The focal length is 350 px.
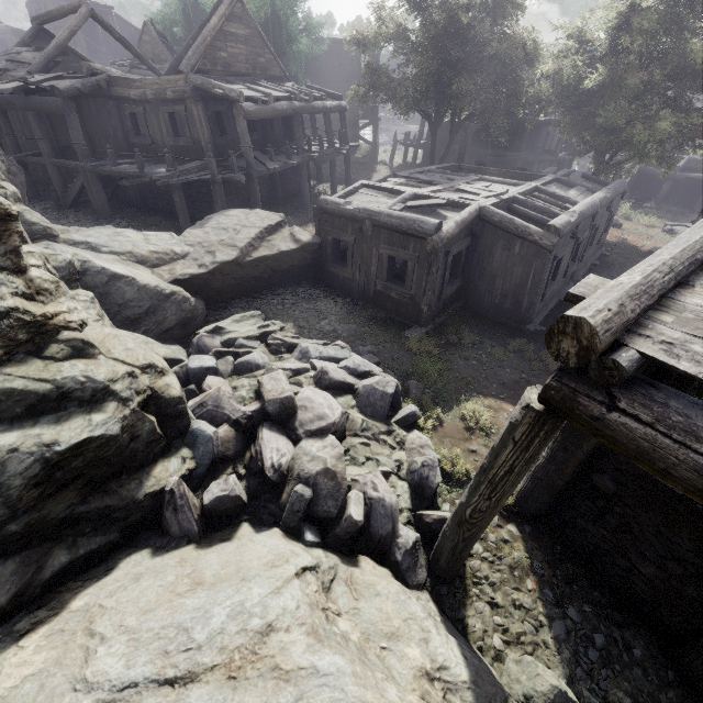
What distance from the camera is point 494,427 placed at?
770 cm

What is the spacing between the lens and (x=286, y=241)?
11.7m

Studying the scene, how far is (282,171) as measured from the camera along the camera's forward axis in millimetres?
21250

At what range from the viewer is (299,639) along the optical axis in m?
3.39

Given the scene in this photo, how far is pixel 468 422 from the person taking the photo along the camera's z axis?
762 centimetres

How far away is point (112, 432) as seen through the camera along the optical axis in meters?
4.26

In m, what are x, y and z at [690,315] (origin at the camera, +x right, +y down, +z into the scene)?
(2.67, -0.28, 2.77)

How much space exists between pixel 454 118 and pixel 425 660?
28.1 meters

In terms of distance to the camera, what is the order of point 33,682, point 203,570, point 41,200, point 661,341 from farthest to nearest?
1. point 41,200
2. point 203,570
3. point 33,682
4. point 661,341

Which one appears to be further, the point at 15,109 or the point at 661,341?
the point at 15,109

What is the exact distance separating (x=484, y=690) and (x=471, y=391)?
596 cm

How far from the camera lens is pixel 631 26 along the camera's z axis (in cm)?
1486

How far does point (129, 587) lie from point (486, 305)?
11.1m

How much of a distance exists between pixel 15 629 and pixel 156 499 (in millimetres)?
1665

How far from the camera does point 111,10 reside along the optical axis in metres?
44.1

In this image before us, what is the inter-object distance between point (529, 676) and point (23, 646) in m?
5.27

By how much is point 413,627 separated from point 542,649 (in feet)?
7.10

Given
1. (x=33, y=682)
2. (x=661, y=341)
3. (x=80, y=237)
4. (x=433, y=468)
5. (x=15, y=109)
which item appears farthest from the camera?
(x=15, y=109)

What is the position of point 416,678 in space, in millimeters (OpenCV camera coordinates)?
(652, 3258, 3504)

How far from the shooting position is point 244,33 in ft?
54.2

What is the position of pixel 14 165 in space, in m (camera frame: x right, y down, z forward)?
(-13.02, -7.20, 13.59)

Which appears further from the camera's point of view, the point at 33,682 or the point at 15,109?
the point at 15,109

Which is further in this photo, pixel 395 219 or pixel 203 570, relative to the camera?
pixel 395 219
